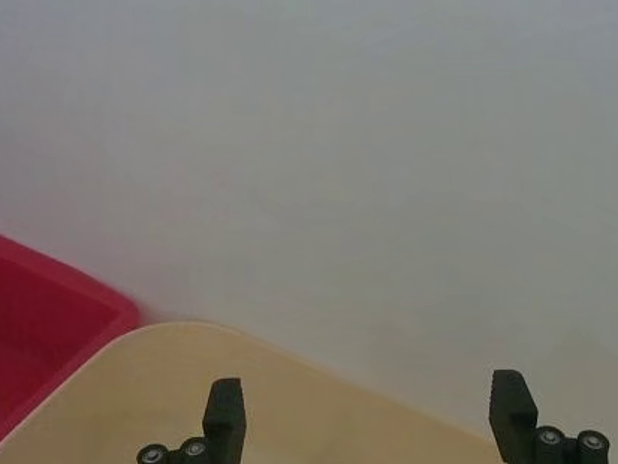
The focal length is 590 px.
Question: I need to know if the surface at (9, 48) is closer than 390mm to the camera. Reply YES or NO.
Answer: YES

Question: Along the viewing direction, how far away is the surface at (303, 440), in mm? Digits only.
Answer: 296

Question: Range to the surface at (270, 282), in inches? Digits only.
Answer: 10.8

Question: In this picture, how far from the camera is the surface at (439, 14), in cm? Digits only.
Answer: 18.7

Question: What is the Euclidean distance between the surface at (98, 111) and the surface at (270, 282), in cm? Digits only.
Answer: 10.8

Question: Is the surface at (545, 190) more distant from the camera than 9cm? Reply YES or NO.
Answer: YES

